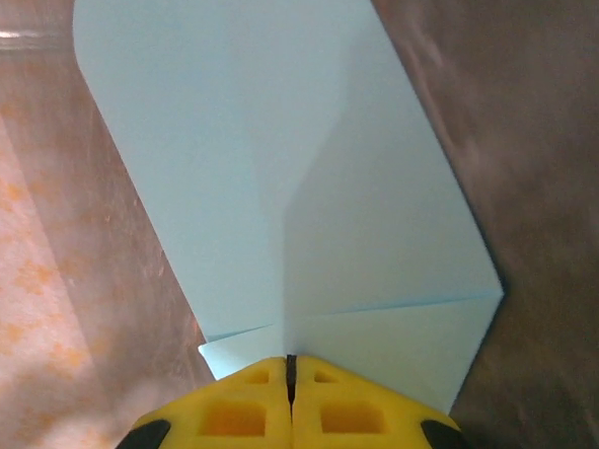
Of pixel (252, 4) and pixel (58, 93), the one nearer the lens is pixel (252, 4).
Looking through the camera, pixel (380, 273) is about 6.6 centimetres away.
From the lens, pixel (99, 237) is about 25.0 centimetres away.
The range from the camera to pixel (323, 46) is 6.1 centimetres.
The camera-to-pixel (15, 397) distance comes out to 56.5 centimetres.
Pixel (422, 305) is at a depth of 6.1 centimetres.
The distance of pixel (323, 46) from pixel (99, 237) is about 23.3 centimetres.
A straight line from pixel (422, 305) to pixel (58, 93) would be 24.3 centimetres long.
